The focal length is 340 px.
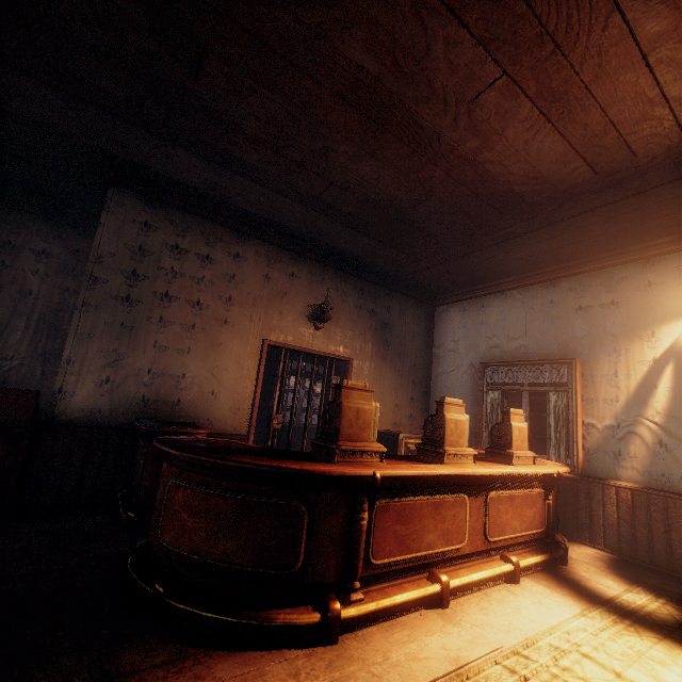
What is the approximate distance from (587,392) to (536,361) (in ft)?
2.61

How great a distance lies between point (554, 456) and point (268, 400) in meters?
5.08

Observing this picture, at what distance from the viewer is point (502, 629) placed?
7.78 feet

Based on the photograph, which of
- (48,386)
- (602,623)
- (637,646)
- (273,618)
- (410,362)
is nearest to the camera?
(273,618)

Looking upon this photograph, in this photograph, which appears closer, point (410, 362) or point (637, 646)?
point (637, 646)

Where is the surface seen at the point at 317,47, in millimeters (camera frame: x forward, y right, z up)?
(2520, -177, 2169)

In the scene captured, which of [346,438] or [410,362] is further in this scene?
[410,362]

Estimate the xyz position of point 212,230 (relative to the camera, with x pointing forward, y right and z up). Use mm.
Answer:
(4832, -1820, 1563)

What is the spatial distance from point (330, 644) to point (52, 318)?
588 centimetres

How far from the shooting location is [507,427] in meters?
3.85

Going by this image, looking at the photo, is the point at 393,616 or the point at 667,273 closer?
the point at 393,616

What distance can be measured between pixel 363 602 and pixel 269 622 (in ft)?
2.10

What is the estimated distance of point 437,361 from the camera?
7.06 metres

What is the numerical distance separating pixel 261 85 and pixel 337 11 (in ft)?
2.90

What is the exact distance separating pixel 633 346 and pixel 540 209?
7.26ft

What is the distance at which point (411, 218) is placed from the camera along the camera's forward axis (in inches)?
180

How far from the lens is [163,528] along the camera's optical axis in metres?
2.33

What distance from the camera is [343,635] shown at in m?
2.11

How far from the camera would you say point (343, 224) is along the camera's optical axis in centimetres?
489

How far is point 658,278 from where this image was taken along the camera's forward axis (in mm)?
4383

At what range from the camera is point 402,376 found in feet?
21.8

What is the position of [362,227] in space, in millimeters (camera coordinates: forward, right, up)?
(4914, 315, 1635)

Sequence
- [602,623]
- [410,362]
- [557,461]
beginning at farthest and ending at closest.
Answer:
[410,362] > [557,461] > [602,623]
